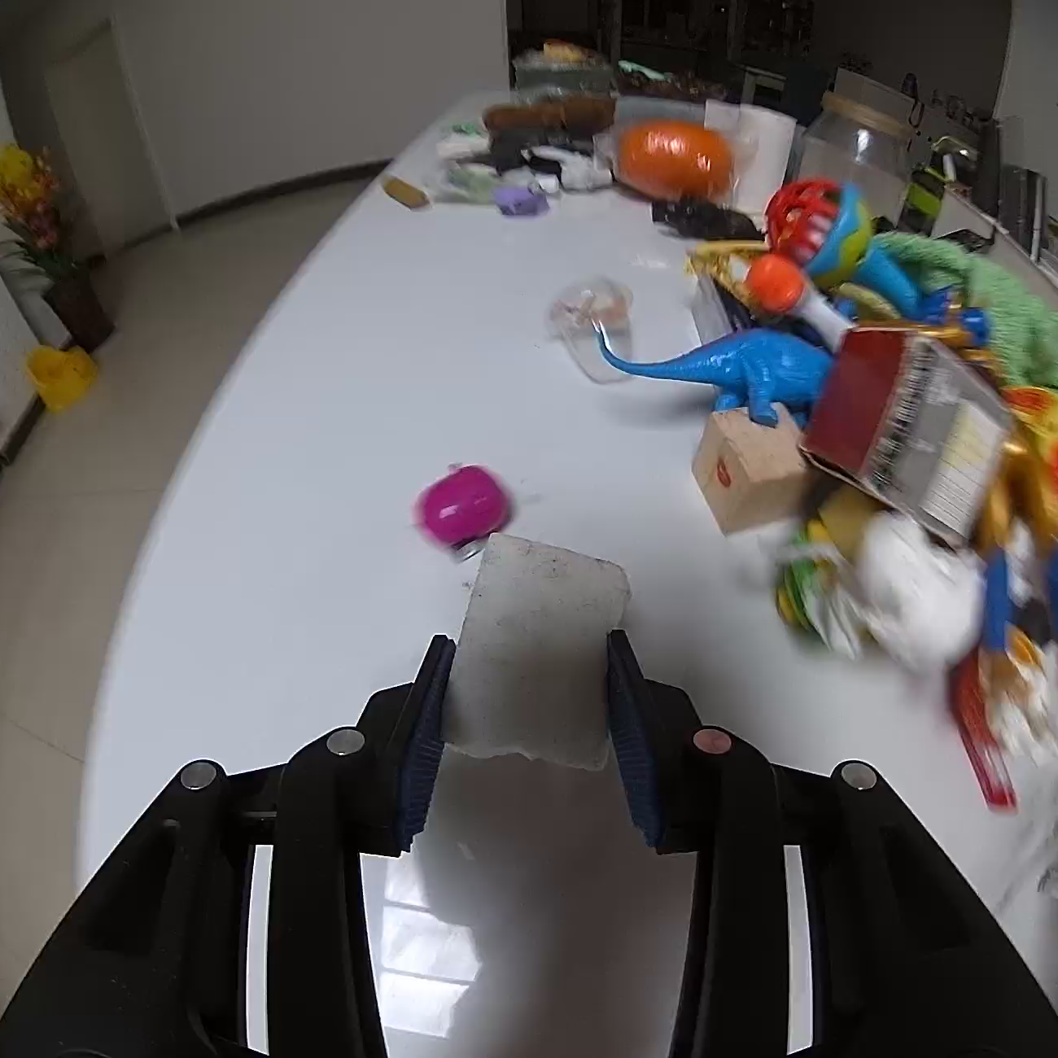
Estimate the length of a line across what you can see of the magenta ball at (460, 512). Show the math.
Real span: about 3.4 cm
Edge pixels: (428, 539), (501, 479)
Span in pixels = sqrt((501 - 428)^2 + (539 - 479)^2) = 94 px
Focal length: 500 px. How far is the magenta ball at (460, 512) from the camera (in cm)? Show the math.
Depth = focal length * real span / span in pixels = 500 * 3.4 / 94 = 18.1 cm
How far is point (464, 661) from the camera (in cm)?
11.3
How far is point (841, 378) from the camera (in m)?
0.144
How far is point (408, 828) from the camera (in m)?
0.067
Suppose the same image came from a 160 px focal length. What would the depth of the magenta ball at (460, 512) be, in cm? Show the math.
Depth = focal length * real span / span in pixels = 160 * 3.4 / 94 = 5.8 cm
